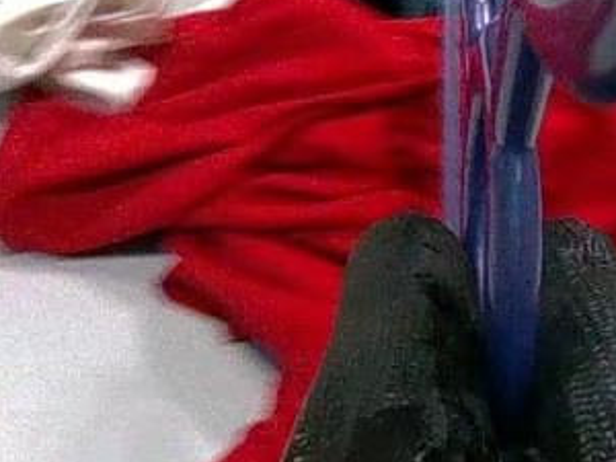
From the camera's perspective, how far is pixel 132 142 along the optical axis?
0.310 meters

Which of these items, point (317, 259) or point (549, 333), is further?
point (317, 259)

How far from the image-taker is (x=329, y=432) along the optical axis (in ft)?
0.202

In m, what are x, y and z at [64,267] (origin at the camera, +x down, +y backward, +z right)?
(0.013, -0.308, -0.084)

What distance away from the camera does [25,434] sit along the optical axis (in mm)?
253

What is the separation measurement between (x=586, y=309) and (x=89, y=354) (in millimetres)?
229

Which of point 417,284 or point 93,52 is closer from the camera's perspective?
point 417,284

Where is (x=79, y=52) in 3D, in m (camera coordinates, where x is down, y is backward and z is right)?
(-0.069, -0.339, -0.088)

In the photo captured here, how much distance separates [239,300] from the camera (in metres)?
0.262

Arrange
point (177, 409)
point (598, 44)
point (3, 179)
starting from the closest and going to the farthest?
1. point (598, 44)
2. point (177, 409)
3. point (3, 179)

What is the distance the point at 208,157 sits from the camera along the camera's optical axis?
0.994 feet

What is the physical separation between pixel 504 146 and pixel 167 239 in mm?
232

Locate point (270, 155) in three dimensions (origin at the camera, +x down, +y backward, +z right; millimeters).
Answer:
(-26, -296, -13)

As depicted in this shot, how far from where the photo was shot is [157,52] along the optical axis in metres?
0.356

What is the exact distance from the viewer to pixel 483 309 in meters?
0.072

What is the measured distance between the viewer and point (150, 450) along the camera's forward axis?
0.247 m

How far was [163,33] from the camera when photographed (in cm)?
35.2

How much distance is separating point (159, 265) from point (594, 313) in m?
0.254

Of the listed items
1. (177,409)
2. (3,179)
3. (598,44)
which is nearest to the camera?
(598,44)

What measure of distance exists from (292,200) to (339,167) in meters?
0.021

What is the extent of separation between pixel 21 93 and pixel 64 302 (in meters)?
0.094

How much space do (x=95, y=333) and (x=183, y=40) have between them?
13.1 centimetres

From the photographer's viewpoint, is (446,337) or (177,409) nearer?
(446,337)
